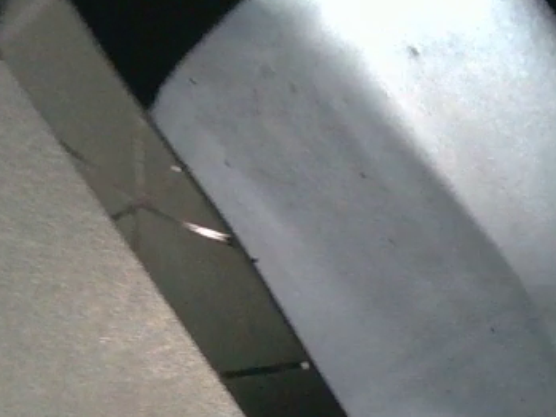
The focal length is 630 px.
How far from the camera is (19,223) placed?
0.440 feet

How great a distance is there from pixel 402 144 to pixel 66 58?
0.049m

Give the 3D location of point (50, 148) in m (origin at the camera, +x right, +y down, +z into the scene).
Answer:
(-0.045, -0.011, 0.128)

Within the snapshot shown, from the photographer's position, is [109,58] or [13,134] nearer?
[109,58]

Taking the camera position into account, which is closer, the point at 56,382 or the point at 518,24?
the point at 518,24

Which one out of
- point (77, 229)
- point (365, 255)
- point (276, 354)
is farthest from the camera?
point (77, 229)

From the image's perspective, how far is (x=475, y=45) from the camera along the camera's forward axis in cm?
9.1

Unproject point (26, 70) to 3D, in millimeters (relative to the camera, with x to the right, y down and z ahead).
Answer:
(-35, -19, 91)

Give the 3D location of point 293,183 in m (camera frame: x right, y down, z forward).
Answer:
(0.003, -0.004, 0.104)

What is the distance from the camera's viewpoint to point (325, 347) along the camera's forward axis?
0.102 metres

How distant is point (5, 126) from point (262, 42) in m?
0.060

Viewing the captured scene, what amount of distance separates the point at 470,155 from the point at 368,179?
0.64 inches

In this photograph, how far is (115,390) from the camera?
5.10 inches

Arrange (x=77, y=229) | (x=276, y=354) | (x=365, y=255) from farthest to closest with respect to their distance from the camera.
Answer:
1. (x=77, y=229)
2. (x=365, y=255)
3. (x=276, y=354)

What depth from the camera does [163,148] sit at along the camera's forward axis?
0.082m

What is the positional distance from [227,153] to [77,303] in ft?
0.161

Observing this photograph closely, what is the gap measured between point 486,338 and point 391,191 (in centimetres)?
2.7

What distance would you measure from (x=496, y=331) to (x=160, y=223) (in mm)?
52

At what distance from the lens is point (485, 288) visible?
0.304 feet

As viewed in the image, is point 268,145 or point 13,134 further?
point 13,134

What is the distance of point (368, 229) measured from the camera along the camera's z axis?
9.9cm

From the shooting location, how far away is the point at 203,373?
0.120m

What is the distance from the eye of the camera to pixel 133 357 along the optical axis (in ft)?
0.414
